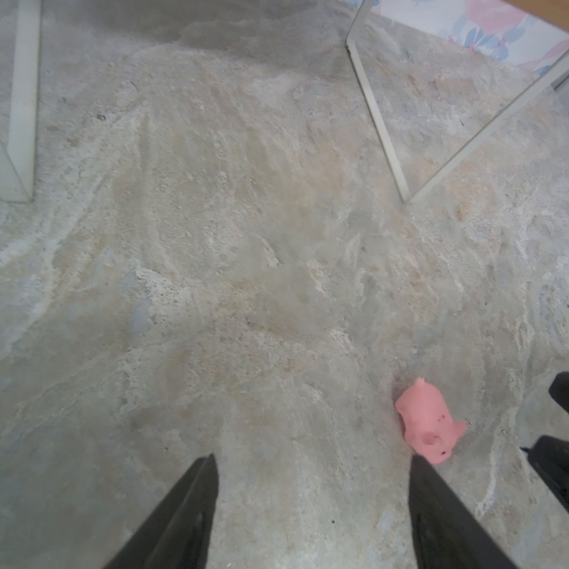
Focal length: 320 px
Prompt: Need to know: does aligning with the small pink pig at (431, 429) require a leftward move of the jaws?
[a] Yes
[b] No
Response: [b] No

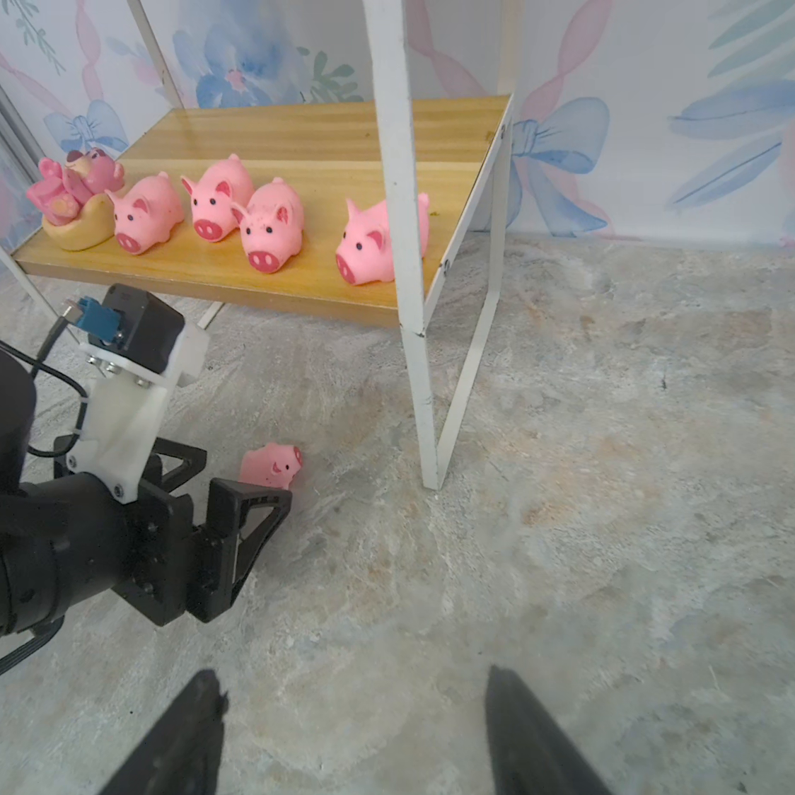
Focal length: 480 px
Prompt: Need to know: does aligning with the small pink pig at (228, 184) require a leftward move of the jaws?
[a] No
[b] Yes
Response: [b] Yes

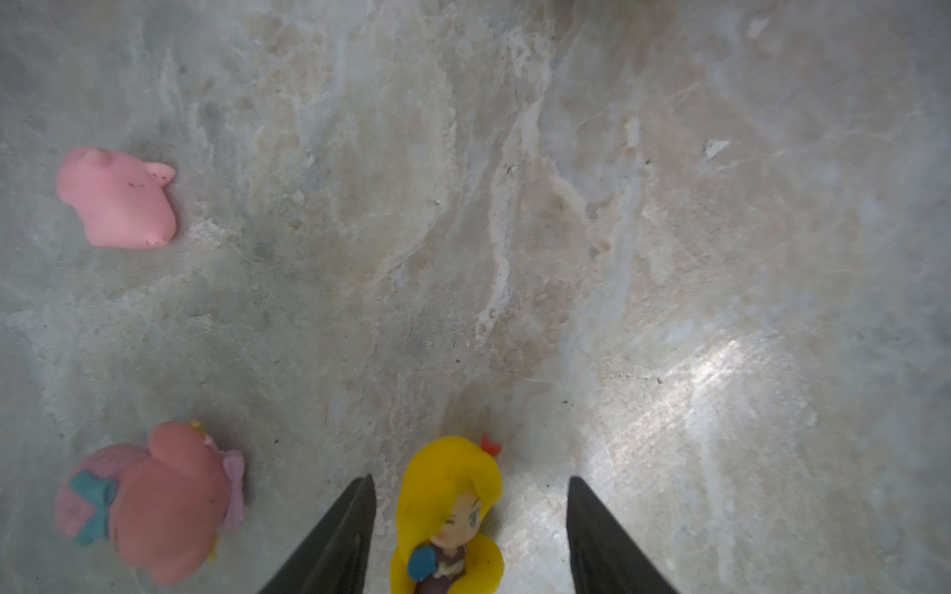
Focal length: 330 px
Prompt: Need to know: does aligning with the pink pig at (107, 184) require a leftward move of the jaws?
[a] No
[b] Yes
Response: [b] Yes

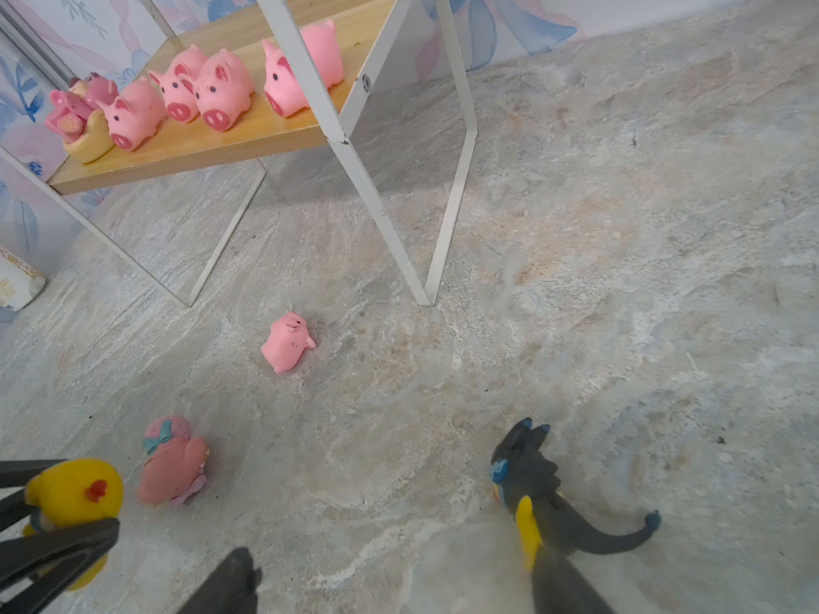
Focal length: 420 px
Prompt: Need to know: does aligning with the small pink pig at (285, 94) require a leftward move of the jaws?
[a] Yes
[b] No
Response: [a] Yes

